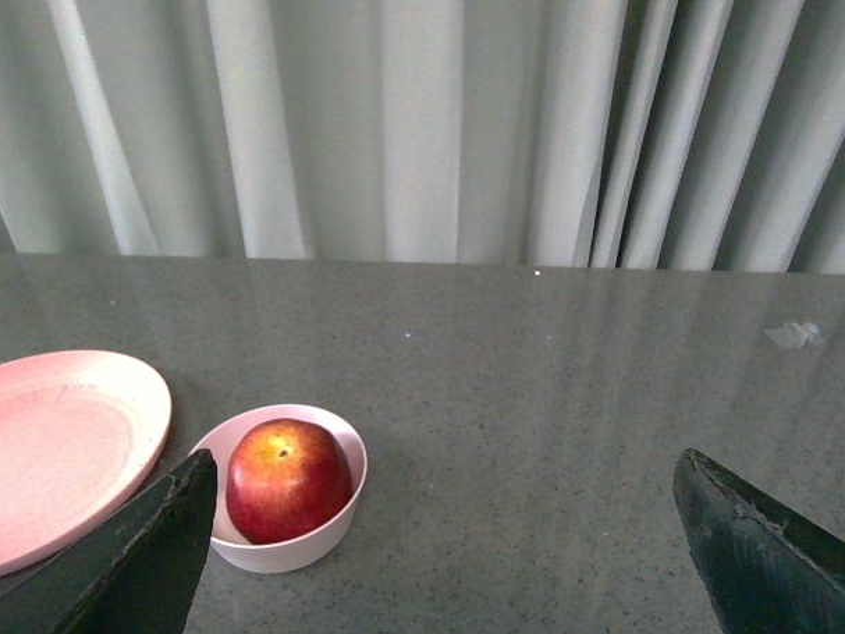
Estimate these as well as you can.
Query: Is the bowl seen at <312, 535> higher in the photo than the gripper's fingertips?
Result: no
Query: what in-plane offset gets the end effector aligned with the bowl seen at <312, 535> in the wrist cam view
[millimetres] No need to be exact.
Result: left by 61 mm / down by 199 mm
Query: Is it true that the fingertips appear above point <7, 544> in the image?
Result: yes
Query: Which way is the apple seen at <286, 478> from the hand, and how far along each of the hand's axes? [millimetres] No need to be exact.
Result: left by 78 mm / down by 172 mm / forward by 174 mm
